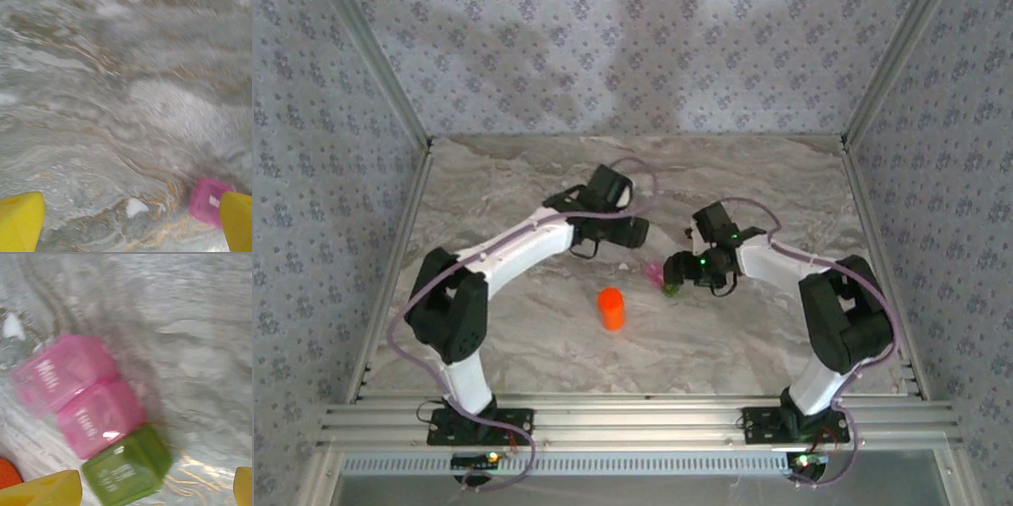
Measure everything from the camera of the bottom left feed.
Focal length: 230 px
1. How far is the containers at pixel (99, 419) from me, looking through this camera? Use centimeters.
10.9
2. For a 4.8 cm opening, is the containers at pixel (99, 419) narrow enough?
yes
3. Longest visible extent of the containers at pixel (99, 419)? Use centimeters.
4.3
